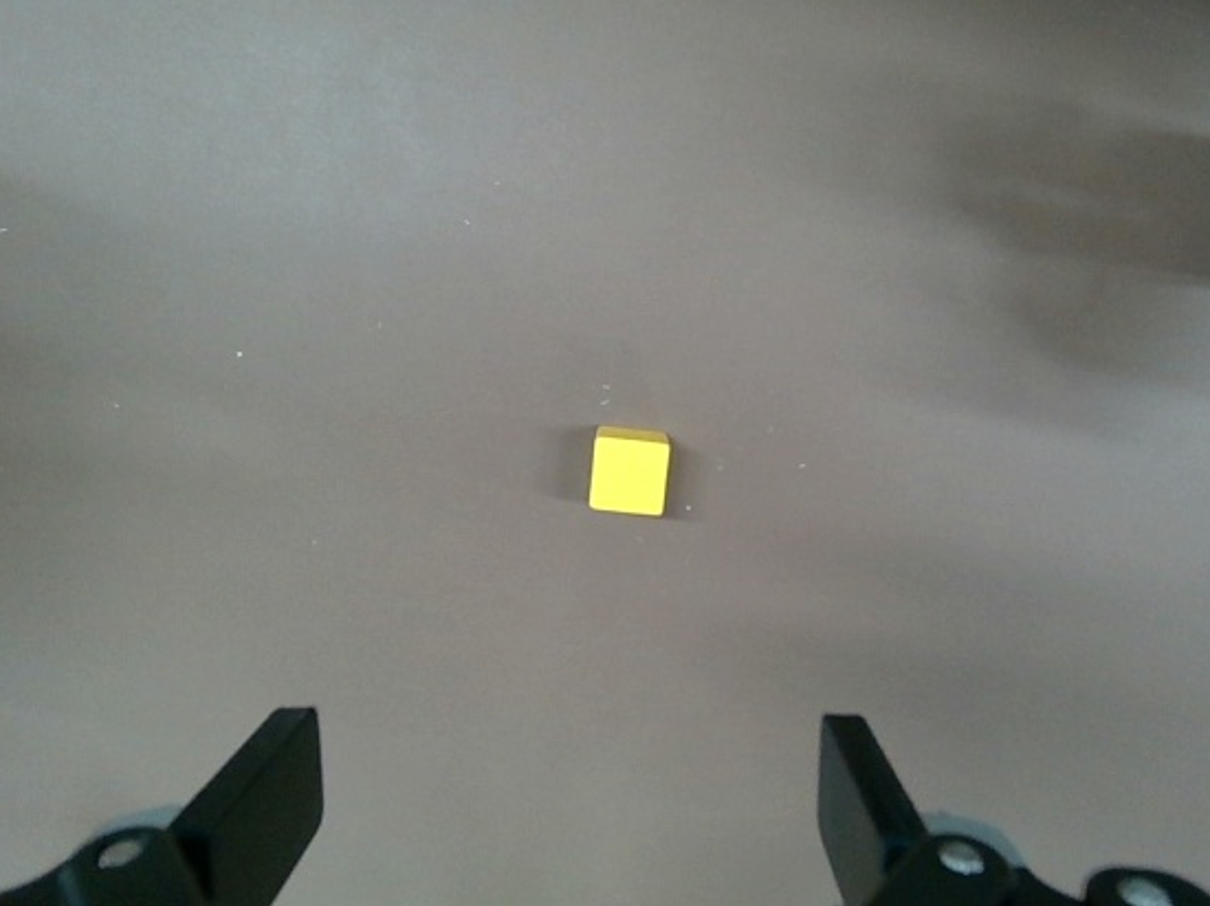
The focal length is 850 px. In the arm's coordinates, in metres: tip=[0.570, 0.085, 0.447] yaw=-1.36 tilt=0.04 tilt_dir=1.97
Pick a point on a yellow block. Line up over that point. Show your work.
Yellow block: pixel (632, 456)
Going straight down, the gripper lands at: (639, 435)
Error right in the picture ≈ -0.004 m
Error up in the picture ≈ -0.011 m
Picture right, in the arm's axes = (cos(yaw), sin(yaw)) = (cos(-1.36), sin(-1.36)) = (0.209, -0.978)
Picture up, in the arm's axes = (-sin(yaw), cos(yaw)) = (0.978, 0.209)
Move = error right × picture right + error up × picture up = -0.004 × (0.209, -0.978) + (-0.011) × (0.978, 0.209) = (-0.012, 0.002) m
New position = tip + move = (0.570, 0.085) + (-0.012, 0.002) = (0.558, 0.087) m
Distance to move = √((-0.012)² + 0.002²) = 0.012 m
Lined up before the move (within 0.02 m)? 0.012 < 0.02, so yes
